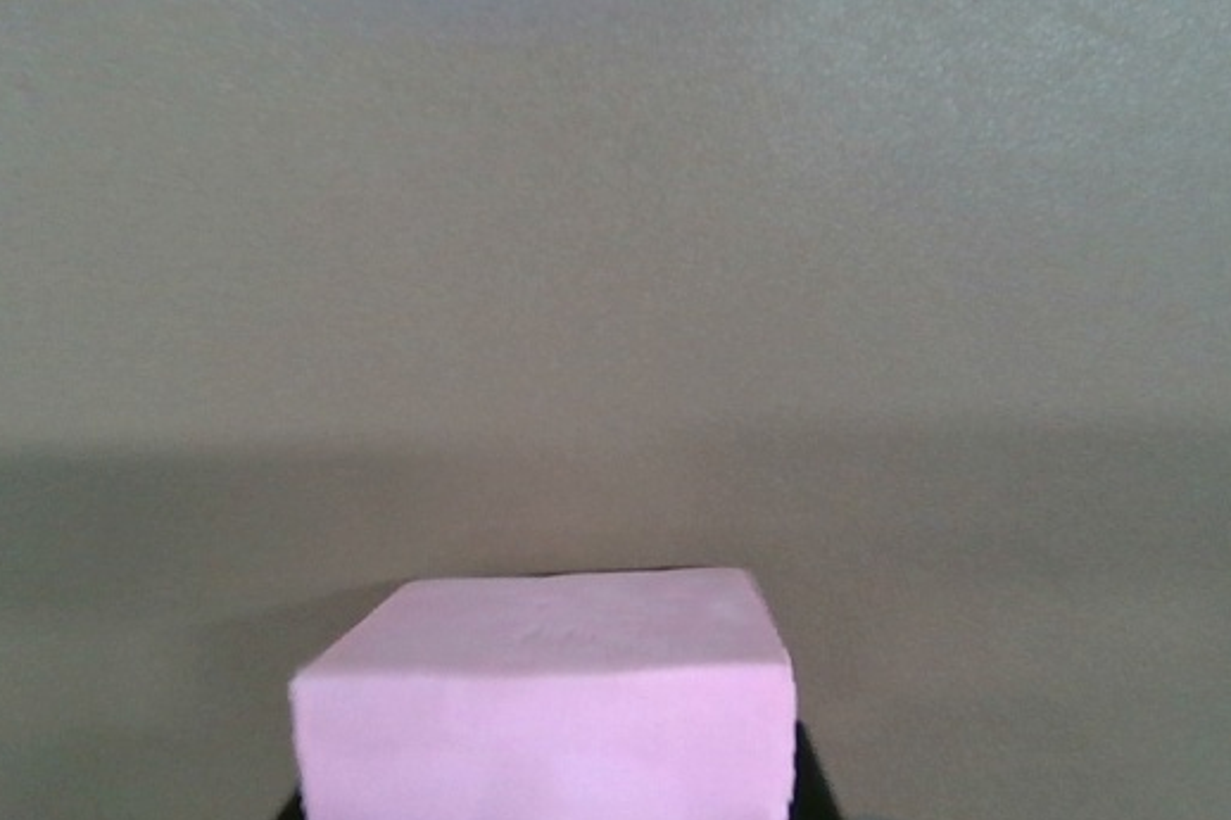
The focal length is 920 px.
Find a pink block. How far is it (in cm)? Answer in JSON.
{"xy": [547, 761], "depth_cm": 11.3}
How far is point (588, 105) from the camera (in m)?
0.17
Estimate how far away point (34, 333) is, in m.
0.17
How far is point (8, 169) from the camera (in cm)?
16.5
